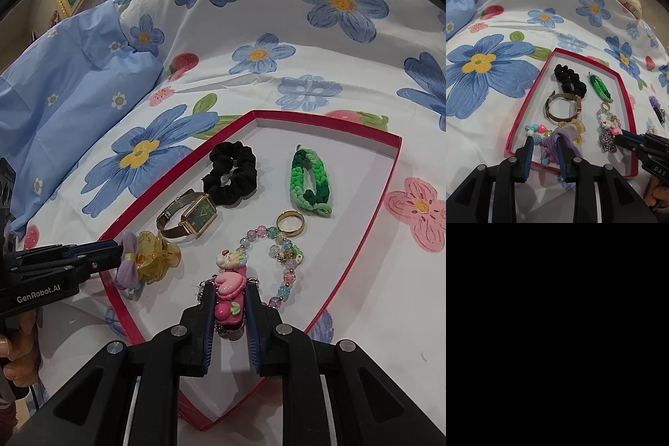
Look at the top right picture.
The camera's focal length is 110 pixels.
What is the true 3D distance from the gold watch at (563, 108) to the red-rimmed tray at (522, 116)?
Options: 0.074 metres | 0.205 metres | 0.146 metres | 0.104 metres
0.074 metres
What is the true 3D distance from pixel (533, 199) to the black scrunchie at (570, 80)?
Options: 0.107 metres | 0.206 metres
0.206 metres
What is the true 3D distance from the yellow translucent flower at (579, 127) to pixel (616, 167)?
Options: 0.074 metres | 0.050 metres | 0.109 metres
0.109 metres
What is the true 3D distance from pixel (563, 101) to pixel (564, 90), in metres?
0.022 metres
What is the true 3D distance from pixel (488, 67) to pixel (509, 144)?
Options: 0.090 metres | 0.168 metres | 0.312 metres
0.168 metres
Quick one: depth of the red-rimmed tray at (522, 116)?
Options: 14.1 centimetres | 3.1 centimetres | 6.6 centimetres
14.1 centimetres
